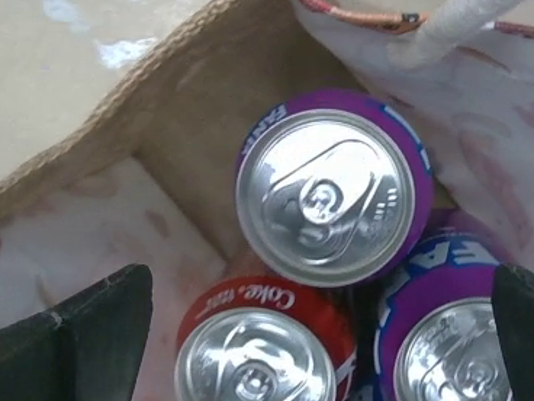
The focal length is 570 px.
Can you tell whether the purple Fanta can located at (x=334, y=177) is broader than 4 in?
No
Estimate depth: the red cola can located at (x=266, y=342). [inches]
It's about 7.2 in away.
